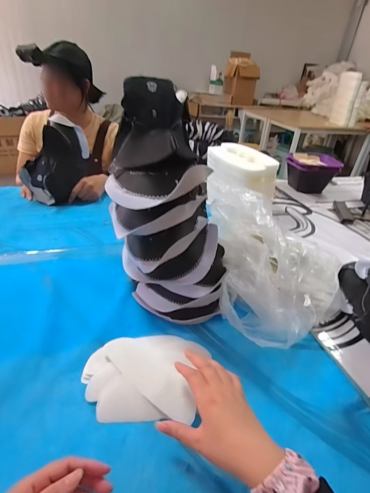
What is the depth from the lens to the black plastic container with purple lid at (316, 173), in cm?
124.3
